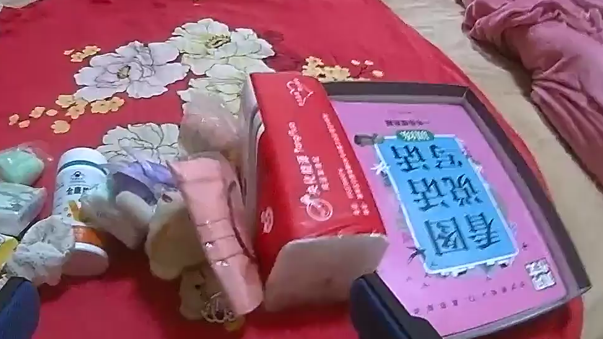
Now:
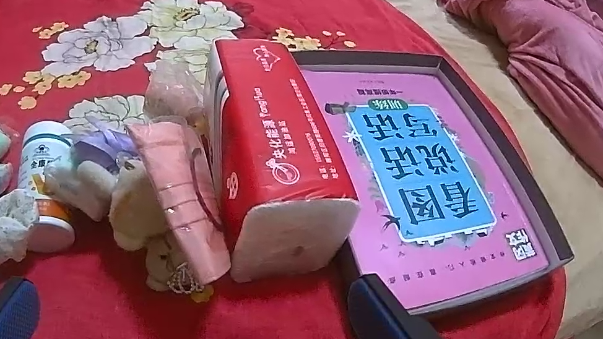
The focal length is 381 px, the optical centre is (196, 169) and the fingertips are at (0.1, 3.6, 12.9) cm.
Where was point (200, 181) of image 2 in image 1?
[236, 216]
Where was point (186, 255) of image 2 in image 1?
[222, 287]
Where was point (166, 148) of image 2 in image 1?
[206, 185]
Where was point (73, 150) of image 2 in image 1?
[110, 179]
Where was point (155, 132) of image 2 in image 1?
[195, 169]
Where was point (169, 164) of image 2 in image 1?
[208, 201]
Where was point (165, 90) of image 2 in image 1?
[201, 123]
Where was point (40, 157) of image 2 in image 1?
[76, 184]
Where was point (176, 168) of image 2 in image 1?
[214, 204]
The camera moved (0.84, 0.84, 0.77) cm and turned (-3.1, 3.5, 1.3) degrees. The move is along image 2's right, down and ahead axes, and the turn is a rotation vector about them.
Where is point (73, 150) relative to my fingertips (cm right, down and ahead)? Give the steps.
Match in image 1: (110, 179)
Lens distortion: too large to triangulate
Depth ≈ 27.6 cm
Right of the camera ≈ -9.2 cm
Down from the camera ≈ -1.5 cm
From the fingertips = (right, down, depth) - fingertips = (-9.2, -1.5, 27.6) - (0.1, 3.6, 12.9) = (-9.3, -5.1, 14.7) cm
Is that point where the fingertips would close? no
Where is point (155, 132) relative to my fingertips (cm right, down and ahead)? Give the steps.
Match in image 1: (195, 169)
Lens distortion: small
Without the rotation = (195, 169) rotated by (3.1, -3.5, -1.3) degrees = (171, 149)
Disparity in y = 149 - 132 = 17 px
Pixels from centre = 149 - 169 = -20 px
Depth = (focal length * move down - pixels from centre * move ahead) / disparity = (381 * 0.84 - (-20) * 0.77) / 17 = (320.04 - (-15.4)) / 17 = 335.44 / 17 = 19.7 cm
Right of the camera = (x - centre x) * depth / focal length = (155 - 196) * 19.7 / 381 = -2.1 cm
Down from the camera = (y - centre y) * depth / focal length = (132 - 169) * 19.7 / 381 = -1.9 cm
From the fingertips = (right, down, depth) - fingertips = (-2.1, -1.9, 19.7) - (0.1, 3.6, 12.9) = (-2.2, -5.5, 6.8) cm
Is that point where the fingertips would close? no
